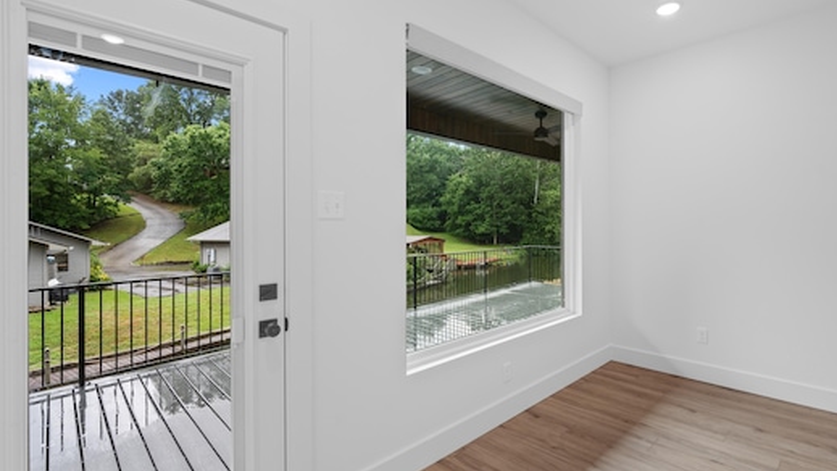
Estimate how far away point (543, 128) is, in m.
3.514
